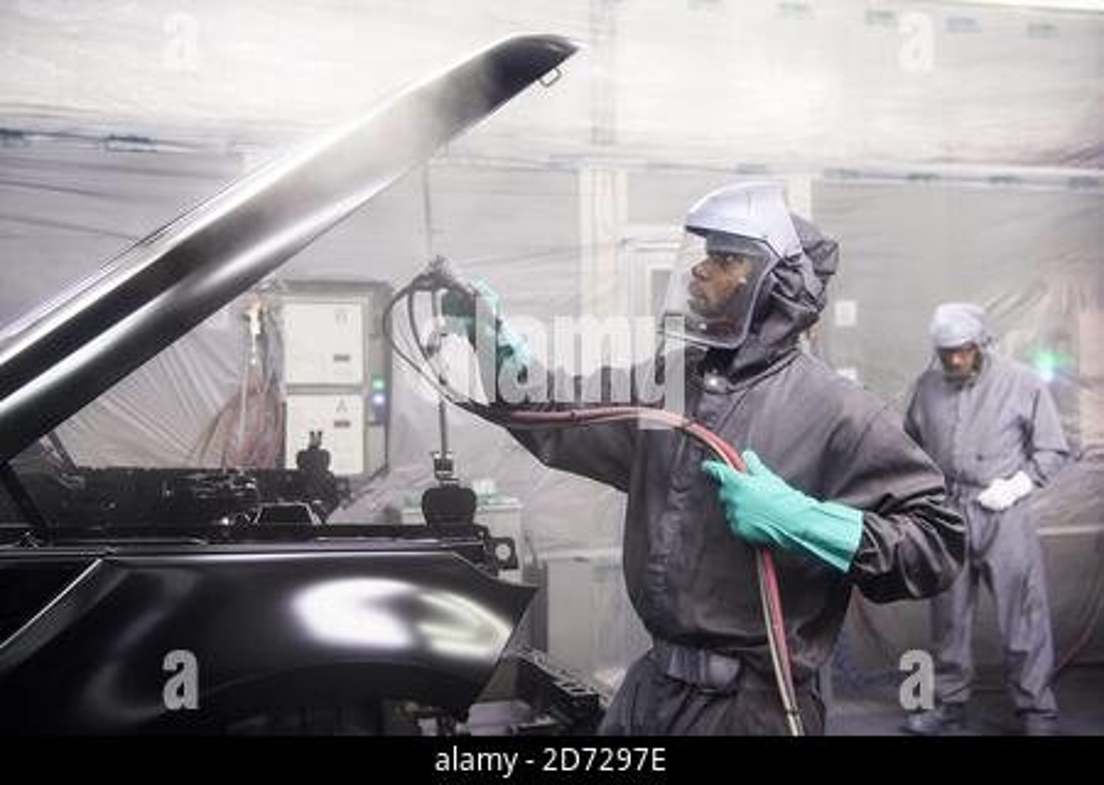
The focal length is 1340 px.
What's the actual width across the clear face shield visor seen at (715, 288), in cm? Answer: 22.2 centimetres.
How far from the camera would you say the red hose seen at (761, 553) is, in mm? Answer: 2348 millimetres.
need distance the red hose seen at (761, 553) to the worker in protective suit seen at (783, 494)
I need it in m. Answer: 0.116 metres.
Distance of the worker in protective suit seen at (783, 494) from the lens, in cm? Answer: 231.4 centimetres.
